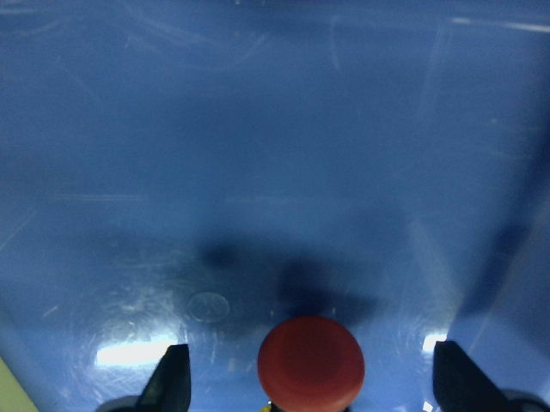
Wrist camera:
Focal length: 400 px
Q1. How far off are the gripper fingertips from the red cap located at (310, 358)?
A1. 0.018 metres.

